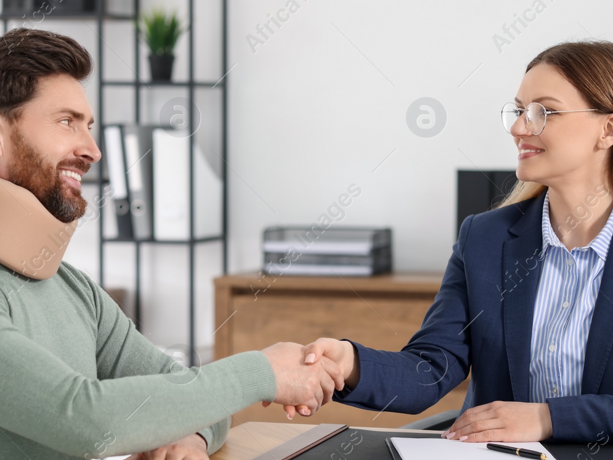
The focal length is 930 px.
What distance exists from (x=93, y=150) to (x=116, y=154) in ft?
6.02

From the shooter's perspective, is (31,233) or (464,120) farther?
(464,120)

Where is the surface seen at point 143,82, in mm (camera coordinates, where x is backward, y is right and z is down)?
(-3521, -615, -558)

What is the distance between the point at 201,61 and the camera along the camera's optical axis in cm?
368

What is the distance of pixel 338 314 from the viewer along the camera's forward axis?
313 cm

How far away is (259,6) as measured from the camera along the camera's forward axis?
3583 mm

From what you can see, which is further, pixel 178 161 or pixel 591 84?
pixel 178 161

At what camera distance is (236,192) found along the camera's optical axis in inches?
145

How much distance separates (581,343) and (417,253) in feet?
5.72

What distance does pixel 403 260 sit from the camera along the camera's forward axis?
350 centimetres

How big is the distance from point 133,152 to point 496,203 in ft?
4.33

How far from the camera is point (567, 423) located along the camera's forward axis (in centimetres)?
147

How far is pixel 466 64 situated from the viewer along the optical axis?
336 cm

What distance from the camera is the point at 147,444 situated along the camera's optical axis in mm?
1231

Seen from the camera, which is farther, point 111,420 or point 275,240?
point 275,240

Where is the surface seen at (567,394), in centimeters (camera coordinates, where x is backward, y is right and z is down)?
(-174, 49, 31)

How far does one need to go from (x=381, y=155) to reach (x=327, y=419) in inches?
40.1

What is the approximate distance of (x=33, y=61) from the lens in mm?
1533

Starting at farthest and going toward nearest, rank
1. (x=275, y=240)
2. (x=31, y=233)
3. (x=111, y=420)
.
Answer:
(x=275, y=240), (x=31, y=233), (x=111, y=420)

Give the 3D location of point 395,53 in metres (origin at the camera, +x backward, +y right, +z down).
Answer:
(-3.44, 0.33, -0.65)

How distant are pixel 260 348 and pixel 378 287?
466mm

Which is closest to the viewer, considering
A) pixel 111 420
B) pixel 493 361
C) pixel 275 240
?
pixel 111 420

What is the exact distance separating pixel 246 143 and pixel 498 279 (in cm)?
194
